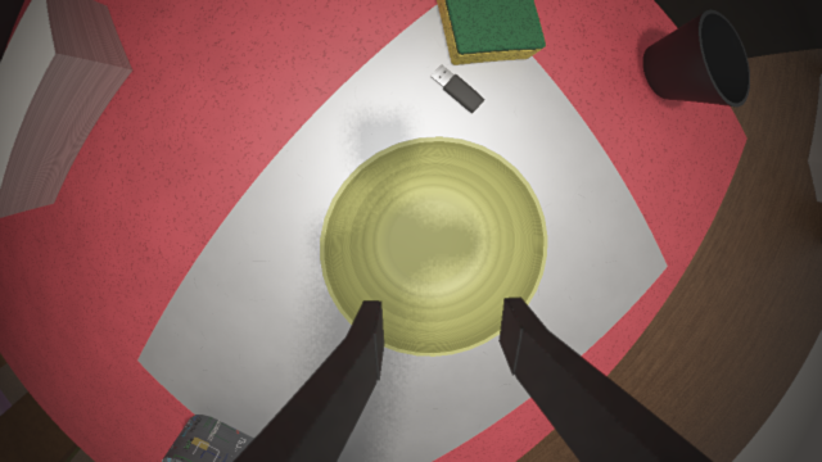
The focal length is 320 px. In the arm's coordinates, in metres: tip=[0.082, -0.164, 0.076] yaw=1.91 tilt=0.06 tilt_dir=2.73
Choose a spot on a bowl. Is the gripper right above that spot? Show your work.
Bowl: at (434, 243)
Where the gripper would land: (420, 235)
Error right in the image ≈ 0.011 m
Error up in the image ≈ -0.006 m
Image right, in the arm's axes = (cos(yaw), sin(yaw)) = (cos(1.91), sin(1.91)) = (-0.333, 0.943)
Image up, in the arm's axes = (-sin(yaw), cos(yaw)) = (-0.943, -0.333)
Move = error right · image right + error up · image up = 0.011 · (-0.333, 0.943) + (-0.006) · (-0.943, -0.333) = (0.002, 0.012) m
Goal = tip + move = (0.082, -0.164) + (0.002, 0.012) = (0.084, -0.152) m
Length of the move = √(0.002² + 0.012²) = 0.012 m
Lined up (within 0.02 m)? 0.012 < 0.02, so yes
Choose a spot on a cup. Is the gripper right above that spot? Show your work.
Cup: at (687, 67)
Where the gripper would land: (420, 235)
Error right in the image ≈ 0.198 m
Error up in the image ≈ 0.138 m
Image right, in the arm's axes = (cos(yaw), sin(yaw)) = (cos(1.91), sin(1.91)) = (-0.333, 0.943)
Image up, in the arm's axes = (-sin(yaw), cos(yaw)) = (-0.943, -0.333)
Move = error right · image right + error up · image up = 0.198 · (-0.333, 0.943) + 0.138 · (-0.943, -0.333) = (-0.196, 0.141) m
Goal = tip + move = (0.082, -0.164) + (-0.196, 0.141) = (-0.114, -0.023) m
Length of the move = √((-0.196)² + 0.141²) = 0.241 m
Lined up (within 0.02 m)? 0.241 ≥ 0.02, so no
